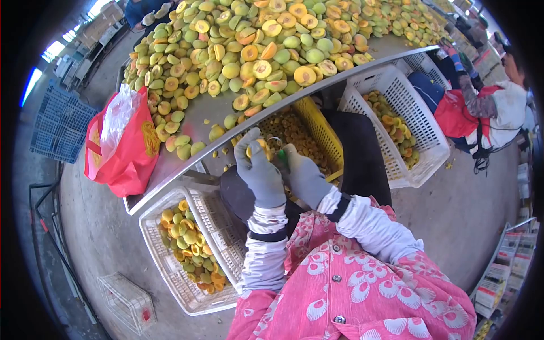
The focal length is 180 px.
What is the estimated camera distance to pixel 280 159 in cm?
35.9

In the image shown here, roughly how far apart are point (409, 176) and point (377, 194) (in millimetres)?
232

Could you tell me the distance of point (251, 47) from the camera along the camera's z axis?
442 mm

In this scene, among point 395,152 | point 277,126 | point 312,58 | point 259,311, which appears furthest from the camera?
point 277,126

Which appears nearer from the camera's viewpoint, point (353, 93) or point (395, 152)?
point (395, 152)

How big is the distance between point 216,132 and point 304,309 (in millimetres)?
488

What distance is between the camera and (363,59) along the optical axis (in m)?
0.48

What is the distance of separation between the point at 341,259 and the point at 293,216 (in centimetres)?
15.4

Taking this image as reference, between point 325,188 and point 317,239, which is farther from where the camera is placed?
point 317,239

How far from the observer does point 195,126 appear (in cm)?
54.3

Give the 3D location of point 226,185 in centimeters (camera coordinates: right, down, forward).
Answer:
(-16.2, 2.5, 52.0)

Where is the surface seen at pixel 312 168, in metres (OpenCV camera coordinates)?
(0.066, -0.019, 0.345)

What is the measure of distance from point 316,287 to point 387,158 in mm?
649

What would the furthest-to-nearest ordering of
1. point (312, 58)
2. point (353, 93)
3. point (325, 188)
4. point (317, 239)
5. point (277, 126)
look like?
point (277, 126) → point (353, 93) → point (312, 58) → point (317, 239) → point (325, 188)

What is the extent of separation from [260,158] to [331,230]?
0.26m

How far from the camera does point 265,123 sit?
0.92 meters

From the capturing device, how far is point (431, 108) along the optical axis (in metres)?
0.55

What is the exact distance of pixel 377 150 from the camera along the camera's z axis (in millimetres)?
454

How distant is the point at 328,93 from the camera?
2.868ft

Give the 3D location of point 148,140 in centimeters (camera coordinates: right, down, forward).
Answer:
(-39.6, -11.2, 41.2)

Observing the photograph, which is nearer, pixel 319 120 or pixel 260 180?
pixel 260 180

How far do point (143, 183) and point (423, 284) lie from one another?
80.1cm

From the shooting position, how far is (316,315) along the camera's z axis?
169mm
